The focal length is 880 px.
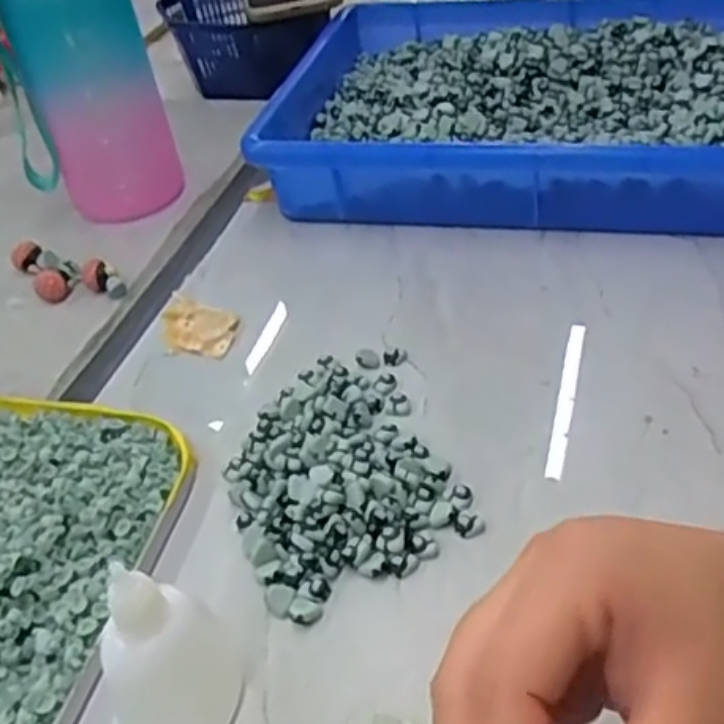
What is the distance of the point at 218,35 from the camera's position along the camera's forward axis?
0.702 m

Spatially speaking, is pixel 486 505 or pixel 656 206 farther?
pixel 656 206

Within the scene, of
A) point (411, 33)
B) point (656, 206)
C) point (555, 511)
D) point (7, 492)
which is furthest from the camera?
point (411, 33)

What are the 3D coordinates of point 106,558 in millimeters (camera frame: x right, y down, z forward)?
(-108, 83, 385)

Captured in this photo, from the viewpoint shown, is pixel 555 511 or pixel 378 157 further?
pixel 378 157

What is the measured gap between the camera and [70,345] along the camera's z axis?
517 mm

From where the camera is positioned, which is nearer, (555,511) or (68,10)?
(555,511)

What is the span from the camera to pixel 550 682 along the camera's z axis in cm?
20.7

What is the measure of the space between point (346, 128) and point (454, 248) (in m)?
0.131

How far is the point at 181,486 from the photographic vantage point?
0.411 meters

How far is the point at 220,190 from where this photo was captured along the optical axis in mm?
638

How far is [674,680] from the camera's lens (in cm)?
20.7

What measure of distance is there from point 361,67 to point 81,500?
43.5 cm

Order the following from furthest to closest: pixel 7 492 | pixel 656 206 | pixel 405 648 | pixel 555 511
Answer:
pixel 656 206, pixel 7 492, pixel 555 511, pixel 405 648

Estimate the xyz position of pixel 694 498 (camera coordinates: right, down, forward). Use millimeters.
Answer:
(144, 59, 379)

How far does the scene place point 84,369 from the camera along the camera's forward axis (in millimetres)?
499

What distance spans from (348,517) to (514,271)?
0.202 m

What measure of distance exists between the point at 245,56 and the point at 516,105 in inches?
9.30

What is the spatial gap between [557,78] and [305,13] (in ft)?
0.665

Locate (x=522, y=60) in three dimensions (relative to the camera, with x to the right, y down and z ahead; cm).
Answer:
(11.8, -22.1, 63.2)

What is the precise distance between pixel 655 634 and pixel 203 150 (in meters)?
0.567

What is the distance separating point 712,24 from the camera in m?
0.618

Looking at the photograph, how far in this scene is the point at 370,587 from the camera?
364 mm
